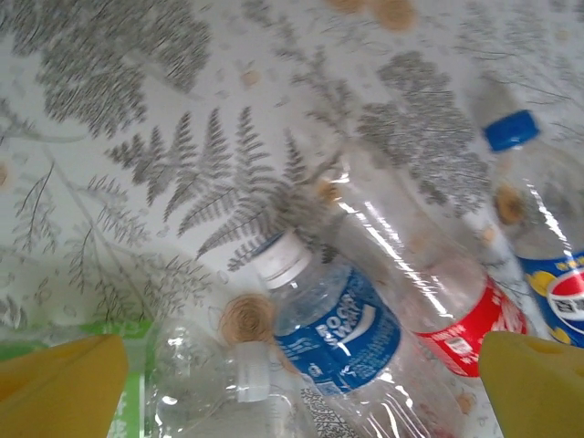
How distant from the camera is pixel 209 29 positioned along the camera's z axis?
221 mm

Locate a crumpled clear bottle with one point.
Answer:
(219, 383)

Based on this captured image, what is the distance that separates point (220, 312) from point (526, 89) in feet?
0.954

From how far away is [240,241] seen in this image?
0.755ft

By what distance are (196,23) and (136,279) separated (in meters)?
0.163

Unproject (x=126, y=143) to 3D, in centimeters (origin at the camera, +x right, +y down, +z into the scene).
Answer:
(-10.1, -4.5, 21.2)

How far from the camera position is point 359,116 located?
0.813 ft

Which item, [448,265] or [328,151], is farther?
[328,151]

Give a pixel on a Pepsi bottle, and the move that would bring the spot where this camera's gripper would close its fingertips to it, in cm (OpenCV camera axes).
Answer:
(547, 275), offset (17.2, 0.4, 14.8)

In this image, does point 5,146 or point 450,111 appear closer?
point 5,146

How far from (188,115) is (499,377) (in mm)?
205

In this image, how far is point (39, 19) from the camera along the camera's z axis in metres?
0.199

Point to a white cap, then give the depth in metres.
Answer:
(284, 261), 0.192 metres

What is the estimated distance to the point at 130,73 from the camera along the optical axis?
21.1cm

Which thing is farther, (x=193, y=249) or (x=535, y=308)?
(x=535, y=308)

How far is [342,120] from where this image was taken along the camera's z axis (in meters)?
0.245

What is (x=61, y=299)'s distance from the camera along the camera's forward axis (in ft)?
0.675

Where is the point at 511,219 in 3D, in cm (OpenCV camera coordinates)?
(16.8, 0.0, 27.4)

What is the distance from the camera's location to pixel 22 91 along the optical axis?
19.8 cm

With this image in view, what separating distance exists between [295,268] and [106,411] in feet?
0.389

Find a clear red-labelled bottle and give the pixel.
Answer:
(438, 301)
